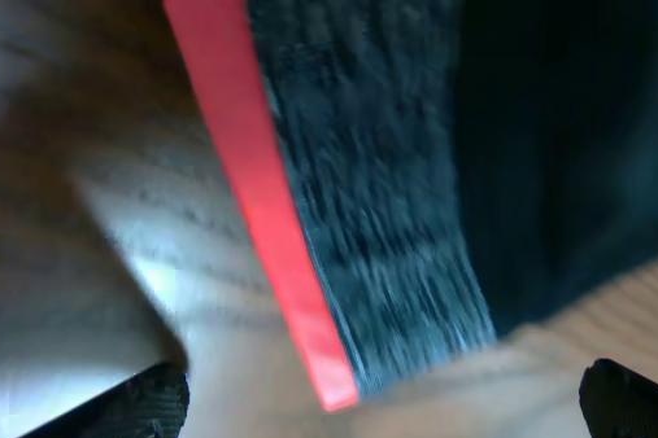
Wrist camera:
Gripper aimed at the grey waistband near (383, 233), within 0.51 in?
Nope.
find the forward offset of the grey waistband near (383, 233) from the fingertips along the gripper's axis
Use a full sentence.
The axial distance from the jaws to the grey waistband near (383, 233) is 0.8 in.
